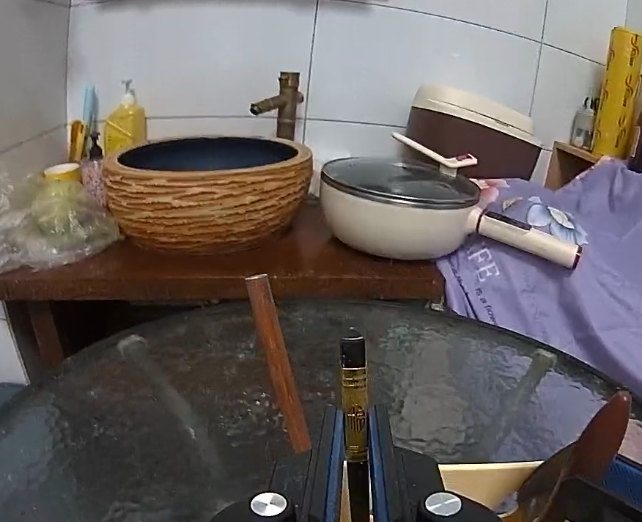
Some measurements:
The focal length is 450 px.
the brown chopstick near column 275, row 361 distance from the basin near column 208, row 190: 52.2 centimetres
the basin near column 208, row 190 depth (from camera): 63.8 centimetres
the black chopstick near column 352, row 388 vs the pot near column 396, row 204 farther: The pot
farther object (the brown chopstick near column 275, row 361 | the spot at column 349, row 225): The spot at column 349, row 225
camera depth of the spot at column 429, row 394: 44.8 centimetres
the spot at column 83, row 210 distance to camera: 70.3 centimetres
